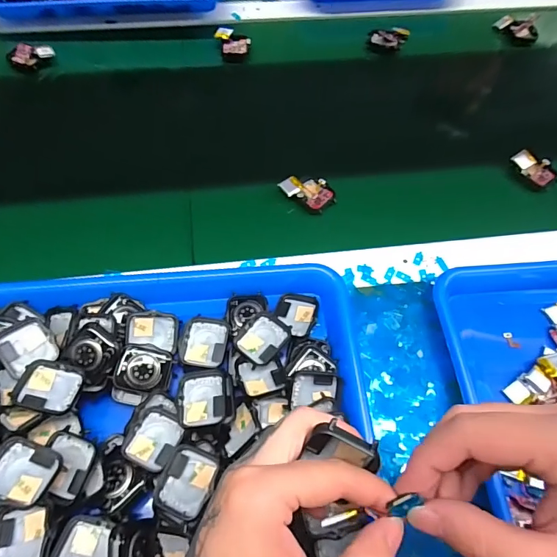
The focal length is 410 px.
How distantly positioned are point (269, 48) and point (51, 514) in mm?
579

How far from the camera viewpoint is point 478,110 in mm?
1129

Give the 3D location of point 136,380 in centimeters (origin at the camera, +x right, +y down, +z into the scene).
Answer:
(-11.2, 8.0, 32.3)

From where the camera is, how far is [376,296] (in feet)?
1.285

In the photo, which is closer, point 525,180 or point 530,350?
point 530,350

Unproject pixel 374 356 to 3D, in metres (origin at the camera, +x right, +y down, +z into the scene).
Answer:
(0.085, 0.069, 0.365)

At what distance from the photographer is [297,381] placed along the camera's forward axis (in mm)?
325

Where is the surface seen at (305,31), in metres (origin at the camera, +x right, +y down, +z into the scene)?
(0.038, -0.350, 0.583)

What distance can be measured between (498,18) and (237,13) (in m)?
0.376

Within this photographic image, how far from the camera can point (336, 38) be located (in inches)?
22.75

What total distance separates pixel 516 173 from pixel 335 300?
0.925ft

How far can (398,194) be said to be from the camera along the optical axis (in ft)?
1.741

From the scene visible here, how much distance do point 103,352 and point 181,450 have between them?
96 mm

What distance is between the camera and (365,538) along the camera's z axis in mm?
179

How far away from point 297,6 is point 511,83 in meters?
0.914

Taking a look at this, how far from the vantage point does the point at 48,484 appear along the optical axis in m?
0.270

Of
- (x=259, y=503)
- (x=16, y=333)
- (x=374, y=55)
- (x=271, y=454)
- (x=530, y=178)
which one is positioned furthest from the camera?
(x=374, y=55)

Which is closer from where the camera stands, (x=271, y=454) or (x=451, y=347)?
(x=271, y=454)

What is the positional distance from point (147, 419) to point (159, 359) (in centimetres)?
4.6

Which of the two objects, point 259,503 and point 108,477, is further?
point 108,477

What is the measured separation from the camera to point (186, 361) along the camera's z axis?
34.1 cm

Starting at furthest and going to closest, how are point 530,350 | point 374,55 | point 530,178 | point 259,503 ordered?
point 374,55, point 530,178, point 530,350, point 259,503

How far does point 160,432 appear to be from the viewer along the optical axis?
316 mm
